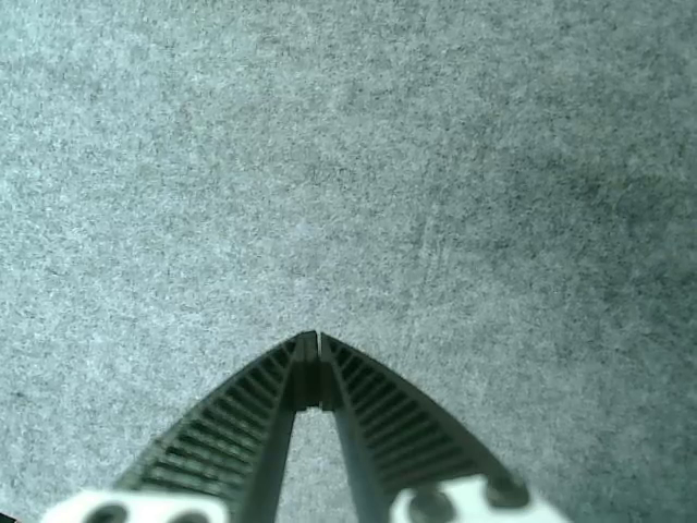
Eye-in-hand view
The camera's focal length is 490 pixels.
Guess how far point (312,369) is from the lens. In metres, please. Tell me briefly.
Approximately 0.125 m.

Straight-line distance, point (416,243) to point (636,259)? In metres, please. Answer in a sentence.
That's roughly 0.111 m.

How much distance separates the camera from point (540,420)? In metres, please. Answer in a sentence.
That's 0.260 m.

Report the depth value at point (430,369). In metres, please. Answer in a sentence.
It's 0.268 m away.

